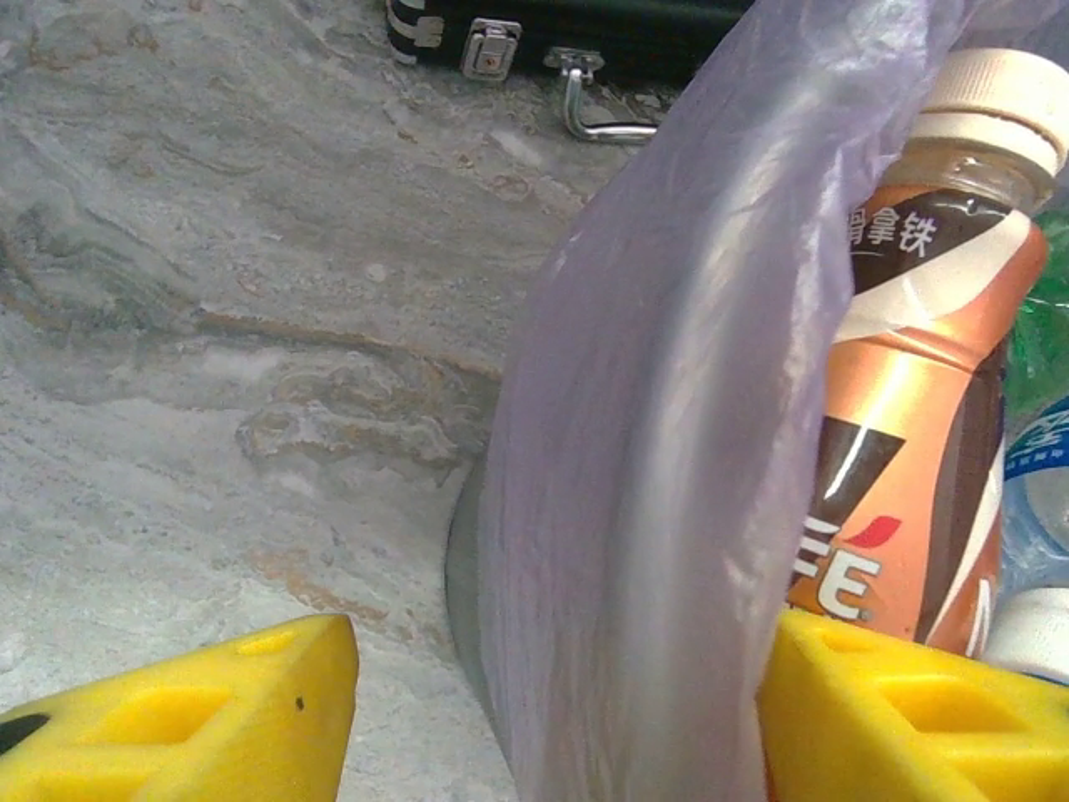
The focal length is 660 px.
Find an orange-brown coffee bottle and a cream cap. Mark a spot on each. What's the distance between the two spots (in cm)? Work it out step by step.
Orange-brown coffee bottle: at (896, 560), depth: about 9.7 cm
Cream cap: at (999, 99), depth: about 10.9 cm
Offset in the image plane: about 7.9 cm
Depth offset = 10.9 - 9.7 = 1.2 cm
Total distance = sqrt(offset in the image plane^2 + depth offset^2) = sqrt(7.9^2 + 1.2^2) = 8.0 cm
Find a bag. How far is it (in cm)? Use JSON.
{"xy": [655, 592], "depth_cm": 6.6}
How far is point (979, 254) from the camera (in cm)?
10.8
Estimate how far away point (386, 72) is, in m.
0.366
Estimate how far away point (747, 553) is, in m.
0.067
